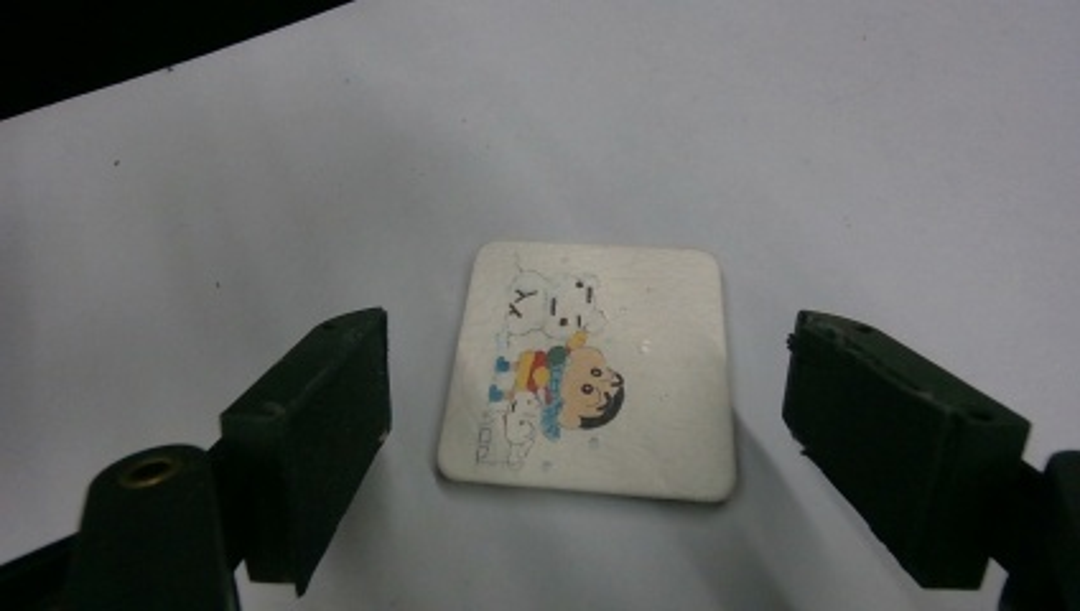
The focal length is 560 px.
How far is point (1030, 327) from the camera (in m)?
0.121
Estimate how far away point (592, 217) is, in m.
0.146
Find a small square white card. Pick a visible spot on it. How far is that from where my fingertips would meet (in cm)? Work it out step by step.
Where the fingertips would meet: at (582, 337), depth ~ 11.2 cm
Small square white card: at (589, 400), depth ~ 11.5 cm
Ahead = object depth - fingertip depth = 11.5 - 11.2 = 0.3 cm
Right of the fingertips ~ 0.2 cm
Down from the fingertips ~ 1.3 cm
Distance = sqrt(ahead**2 + right**2 + down**2) = sqrt(0.3**2 + 0.2**2 + 1.3**2) = 1.3 cm
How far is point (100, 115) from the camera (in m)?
0.182
